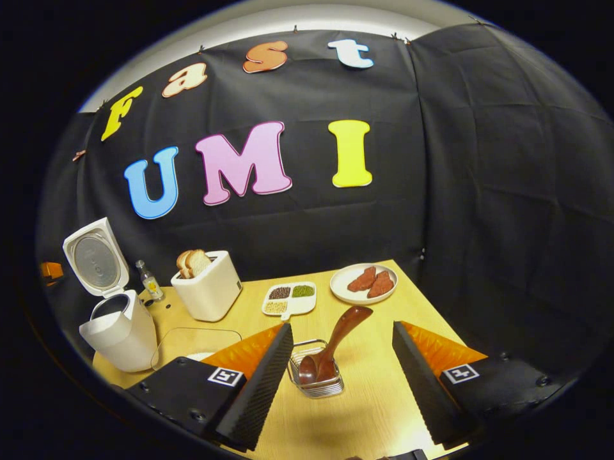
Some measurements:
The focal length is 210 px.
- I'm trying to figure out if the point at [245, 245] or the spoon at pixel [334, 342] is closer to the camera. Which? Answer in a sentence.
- Of the point at [245, 245] and the spoon at pixel [334, 342], the one in front from the camera's view is the spoon at pixel [334, 342].
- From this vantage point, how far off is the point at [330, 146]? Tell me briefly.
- The camera is separated from the point at [330, 146] by 73.5cm.
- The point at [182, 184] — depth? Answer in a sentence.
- The distance between the lens and the point at [182, 184] is 70.4cm.
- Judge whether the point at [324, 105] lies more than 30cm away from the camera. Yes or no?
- Yes
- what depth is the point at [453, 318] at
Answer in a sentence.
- The camera sees the point at [453, 318] at a depth of 71.4cm.
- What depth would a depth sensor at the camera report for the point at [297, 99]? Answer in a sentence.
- In camera coordinates, the point at [297, 99] has a depth of 66.5cm.
